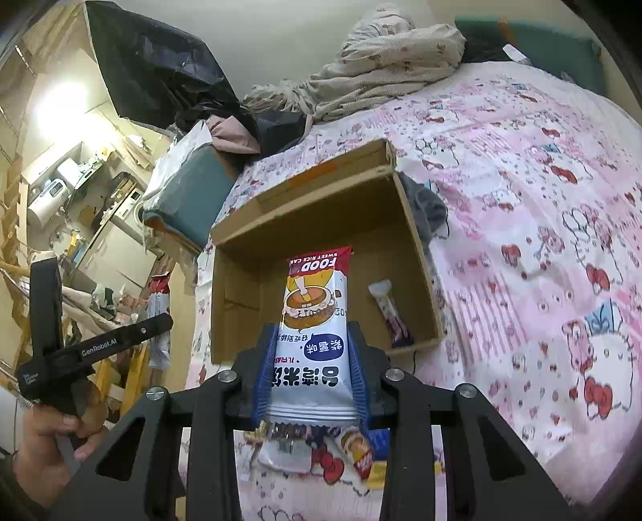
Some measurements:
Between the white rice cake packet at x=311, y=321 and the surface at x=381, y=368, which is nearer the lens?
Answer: surface at x=381, y=368
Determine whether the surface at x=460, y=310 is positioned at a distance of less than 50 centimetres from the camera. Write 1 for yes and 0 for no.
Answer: 1
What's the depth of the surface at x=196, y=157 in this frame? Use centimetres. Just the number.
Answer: 77.2
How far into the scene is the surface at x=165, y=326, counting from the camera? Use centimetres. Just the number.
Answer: 21.5
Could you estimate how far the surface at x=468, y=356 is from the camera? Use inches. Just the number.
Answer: 8.7
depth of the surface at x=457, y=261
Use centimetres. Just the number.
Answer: 29.1
